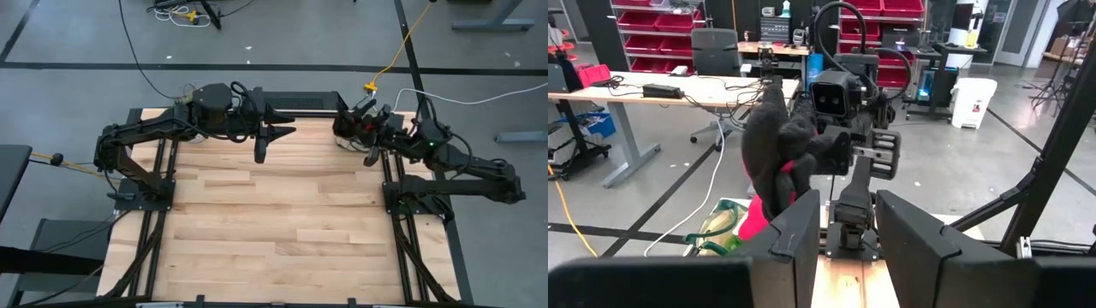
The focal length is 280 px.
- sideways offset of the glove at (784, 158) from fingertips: left 4.6 centimeters
